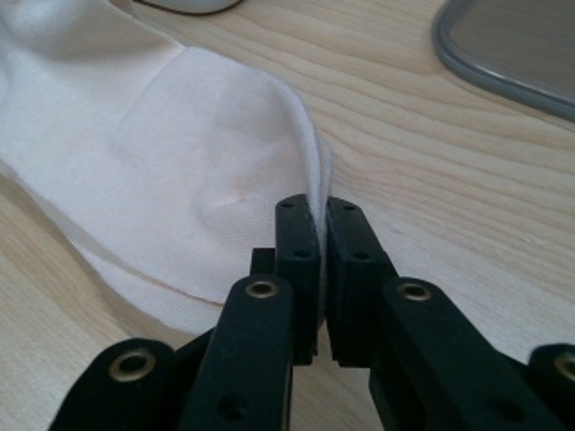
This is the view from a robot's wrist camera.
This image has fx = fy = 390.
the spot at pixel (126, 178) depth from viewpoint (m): 0.136
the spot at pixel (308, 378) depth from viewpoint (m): 0.110
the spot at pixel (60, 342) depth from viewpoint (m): 0.121
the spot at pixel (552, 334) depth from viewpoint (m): 0.112
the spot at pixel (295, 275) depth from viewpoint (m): 0.073
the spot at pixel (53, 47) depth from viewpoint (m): 0.149
